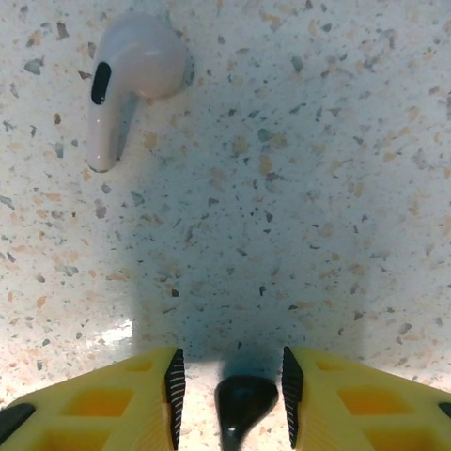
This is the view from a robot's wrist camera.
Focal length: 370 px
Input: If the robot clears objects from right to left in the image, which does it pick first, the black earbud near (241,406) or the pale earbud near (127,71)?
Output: the black earbud
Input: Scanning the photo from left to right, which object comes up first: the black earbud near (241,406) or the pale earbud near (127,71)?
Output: the pale earbud
